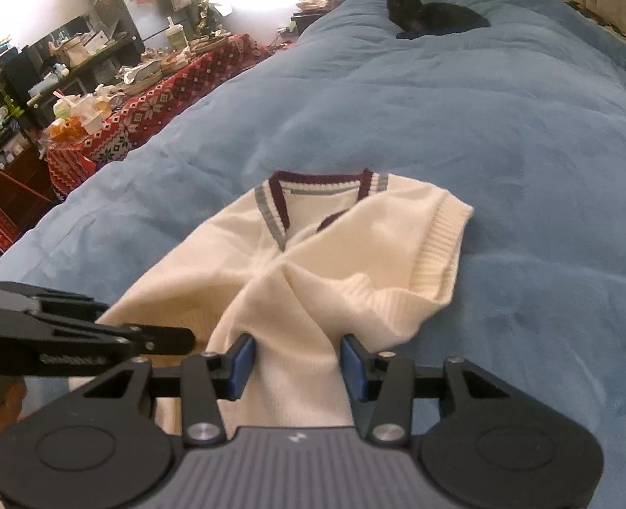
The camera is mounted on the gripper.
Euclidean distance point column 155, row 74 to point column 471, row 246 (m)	1.301
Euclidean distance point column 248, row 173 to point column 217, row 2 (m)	2.469
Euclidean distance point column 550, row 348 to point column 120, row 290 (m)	0.318
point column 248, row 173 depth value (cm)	31.8
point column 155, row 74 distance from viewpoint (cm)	99.1
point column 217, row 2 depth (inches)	69.6
